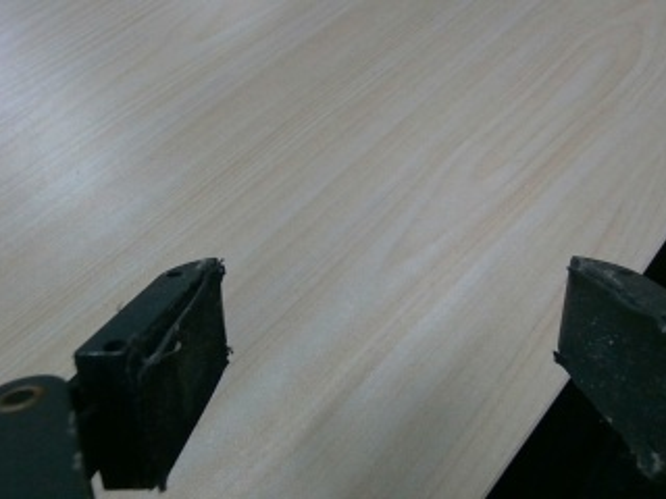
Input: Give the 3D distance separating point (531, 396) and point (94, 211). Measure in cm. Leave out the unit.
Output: 17.8
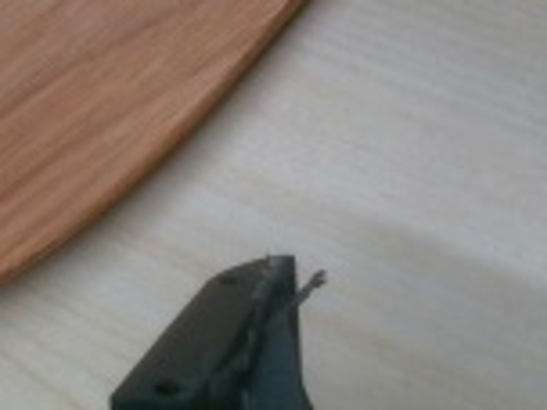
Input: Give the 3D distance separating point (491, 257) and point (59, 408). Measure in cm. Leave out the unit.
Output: 8.5
